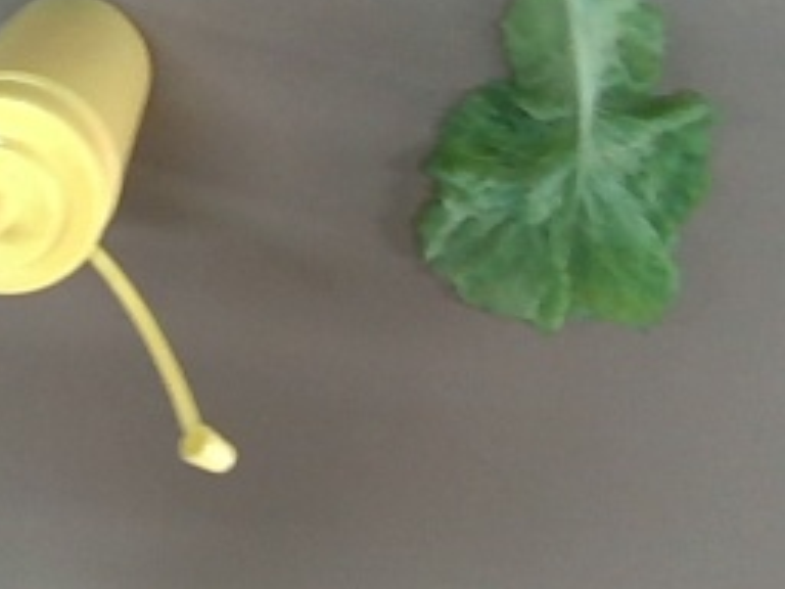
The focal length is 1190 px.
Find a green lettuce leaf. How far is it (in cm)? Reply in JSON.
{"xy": [565, 167], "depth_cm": 48.0}
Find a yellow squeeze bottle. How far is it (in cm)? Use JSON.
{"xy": [7, 179], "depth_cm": 33.3}
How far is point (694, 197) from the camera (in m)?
0.50
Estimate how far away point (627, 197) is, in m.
0.49
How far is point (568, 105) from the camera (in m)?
0.47
